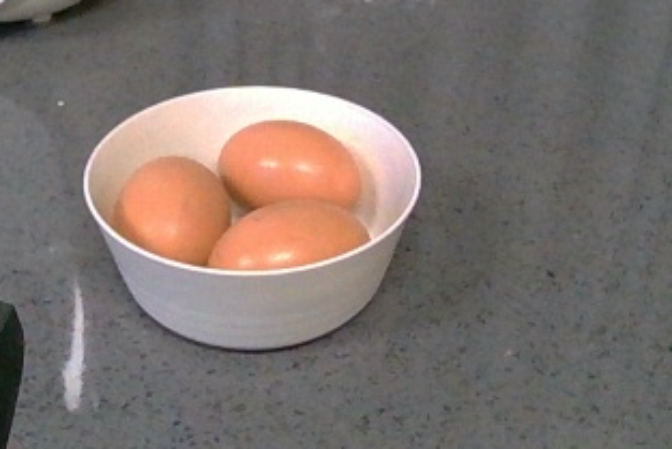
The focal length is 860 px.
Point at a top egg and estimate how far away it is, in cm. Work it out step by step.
Position in the image: (278, 160)
Edges: (219, 163), (357, 166)
Span in pixels = √((357 − 219)² + (166 − 163)²) = 138 px
Actual span ≈ 5.4 cm
Depth = focal length × actual span ÷ span in pixels = 860 × 5.4 ÷ 138 = 33.7 cm
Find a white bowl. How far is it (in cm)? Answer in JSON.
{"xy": [211, 306], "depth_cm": 26.9}
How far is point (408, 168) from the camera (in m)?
0.310
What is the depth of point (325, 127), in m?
0.346
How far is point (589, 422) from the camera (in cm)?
26.5
